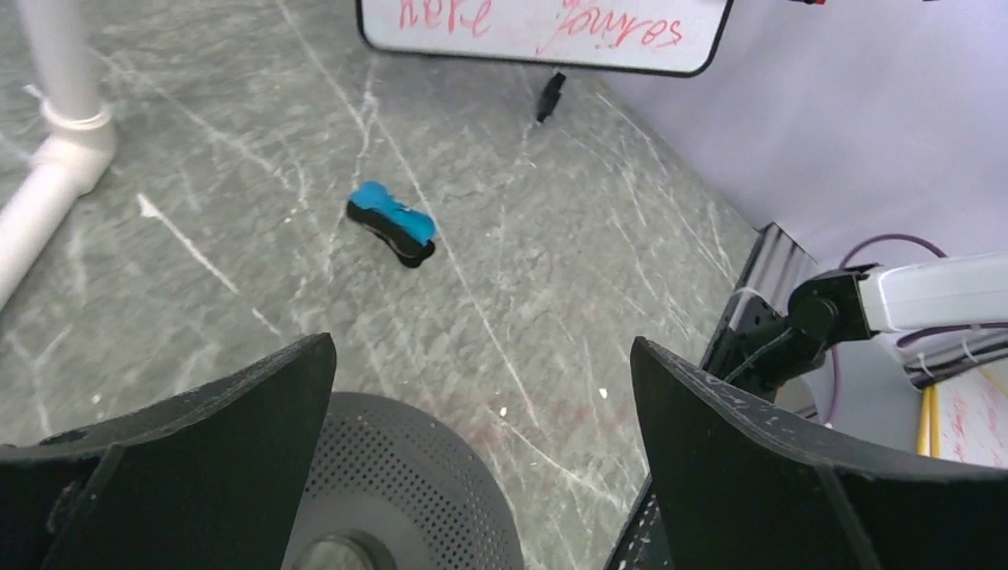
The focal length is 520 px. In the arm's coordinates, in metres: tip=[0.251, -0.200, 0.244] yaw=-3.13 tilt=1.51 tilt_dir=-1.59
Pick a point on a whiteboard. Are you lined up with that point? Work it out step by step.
Whiteboard: pixel (646, 36)
Spot straight below the gripper: (355, 482)
Offset right in the picture ≈ 0.151 m
Offset up in the picture ≈ 0.347 m
Picture right, in the arm's axes = (cos(yaw), sin(yaw)) = (cos(-3.13), sin(-3.13)) = (-1.000, -0.012)
Picture up, in the arm's axes = (-sin(yaw), cos(yaw)) = (0.012, -1.000)
Move = offset right * picture right + offset up * picture up = 0.151 * (-1.000, -0.012) + 0.347 * (0.012, -1.000) = (-0.147, -0.349) m
Goal = tip + move = (0.251, -0.200) + (-0.147, -0.349) = (0.104, -0.549) m
Distance to move = sqrt((-0.147)^2 + (-0.349)^2) = 0.379 m
Lined up (within 0.02 m)? 0.379 >= 0.02, so no
